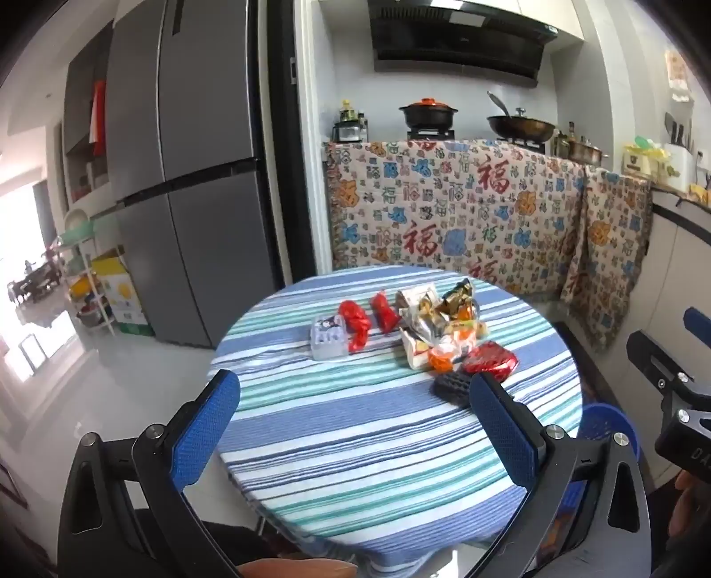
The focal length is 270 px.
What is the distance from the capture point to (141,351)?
136.9 centimetres

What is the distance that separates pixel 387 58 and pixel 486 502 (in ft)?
5.410

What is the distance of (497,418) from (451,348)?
34.0 cm

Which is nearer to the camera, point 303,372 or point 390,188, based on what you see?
point 303,372

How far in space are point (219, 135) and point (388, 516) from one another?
1119mm

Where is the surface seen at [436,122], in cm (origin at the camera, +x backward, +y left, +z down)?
(-94.0, -36.1, -70.2)

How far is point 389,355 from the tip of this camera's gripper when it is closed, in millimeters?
330

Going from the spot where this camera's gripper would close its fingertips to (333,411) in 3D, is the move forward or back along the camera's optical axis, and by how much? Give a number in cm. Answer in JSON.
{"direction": "forward", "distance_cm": 21.8}

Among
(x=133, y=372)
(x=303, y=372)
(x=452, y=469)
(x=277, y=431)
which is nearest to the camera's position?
(x=452, y=469)

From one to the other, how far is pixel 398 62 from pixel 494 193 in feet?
3.170

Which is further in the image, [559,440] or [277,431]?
[277,431]

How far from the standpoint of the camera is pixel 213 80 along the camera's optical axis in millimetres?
683

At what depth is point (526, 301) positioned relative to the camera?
3.089 feet

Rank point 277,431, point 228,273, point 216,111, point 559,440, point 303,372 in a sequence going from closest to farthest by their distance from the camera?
point 559,440, point 277,431, point 303,372, point 216,111, point 228,273

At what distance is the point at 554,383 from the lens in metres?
0.331

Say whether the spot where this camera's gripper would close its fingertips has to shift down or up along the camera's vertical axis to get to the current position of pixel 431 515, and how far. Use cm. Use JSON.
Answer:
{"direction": "down", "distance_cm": 20.3}

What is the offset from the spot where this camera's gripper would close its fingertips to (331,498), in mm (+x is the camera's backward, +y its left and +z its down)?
(-102, 20, 194)

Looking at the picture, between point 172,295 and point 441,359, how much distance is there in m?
1.331

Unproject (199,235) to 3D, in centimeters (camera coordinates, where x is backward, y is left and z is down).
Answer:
(-100.2, 63.8, -23.0)

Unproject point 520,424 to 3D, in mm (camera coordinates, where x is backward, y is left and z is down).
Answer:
(-67, -55, 43)

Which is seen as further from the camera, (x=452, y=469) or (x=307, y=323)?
(x=307, y=323)

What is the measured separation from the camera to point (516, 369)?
37.7 cm

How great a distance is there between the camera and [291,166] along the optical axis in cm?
79.7

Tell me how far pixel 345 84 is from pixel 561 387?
5.495 ft

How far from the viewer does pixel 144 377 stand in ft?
3.880

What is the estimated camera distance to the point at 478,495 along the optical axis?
0.212m

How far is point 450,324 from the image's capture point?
0.437 meters
